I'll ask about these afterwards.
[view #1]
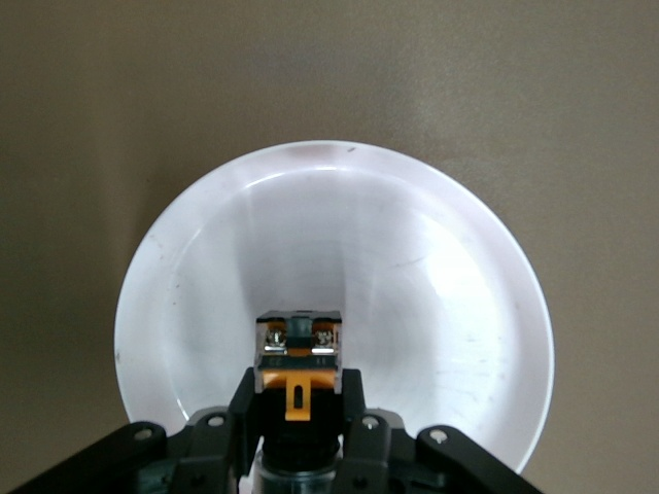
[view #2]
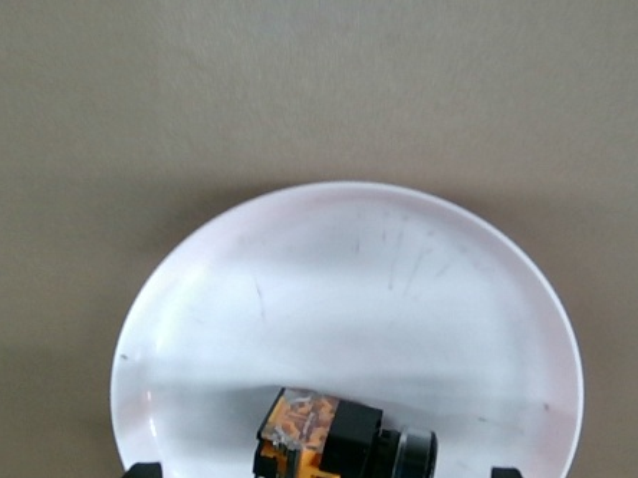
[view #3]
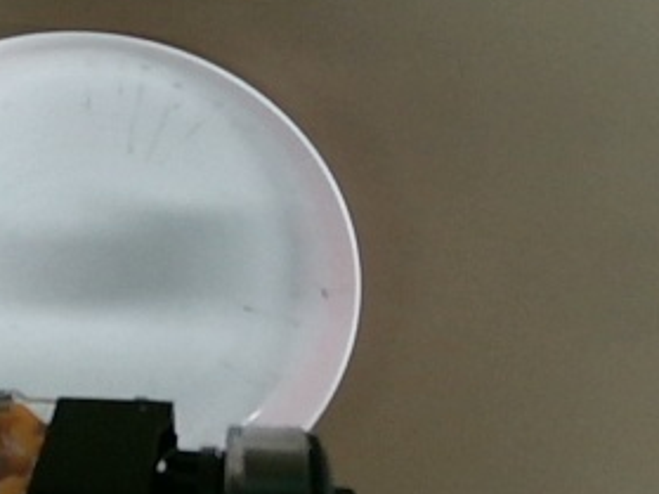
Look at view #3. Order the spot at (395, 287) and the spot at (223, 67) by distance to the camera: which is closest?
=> spot at (223, 67)
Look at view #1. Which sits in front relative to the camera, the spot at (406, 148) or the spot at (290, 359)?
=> spot at (290, 359)
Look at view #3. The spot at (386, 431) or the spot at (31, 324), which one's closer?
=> spot at (31, 324)
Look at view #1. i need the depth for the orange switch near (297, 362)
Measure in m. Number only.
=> 0.131
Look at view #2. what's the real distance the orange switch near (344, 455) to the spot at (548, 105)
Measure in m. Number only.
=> 0.151
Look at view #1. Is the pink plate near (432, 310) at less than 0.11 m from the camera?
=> No
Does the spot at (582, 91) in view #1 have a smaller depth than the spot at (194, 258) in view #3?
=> Yes
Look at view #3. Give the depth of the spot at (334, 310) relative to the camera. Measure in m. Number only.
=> 0.319
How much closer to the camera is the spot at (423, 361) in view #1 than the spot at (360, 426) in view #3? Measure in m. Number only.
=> 0.177
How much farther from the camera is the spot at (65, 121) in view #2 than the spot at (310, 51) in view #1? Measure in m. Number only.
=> 0.050
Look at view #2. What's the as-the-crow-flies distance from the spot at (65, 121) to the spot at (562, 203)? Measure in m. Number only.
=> 0.192
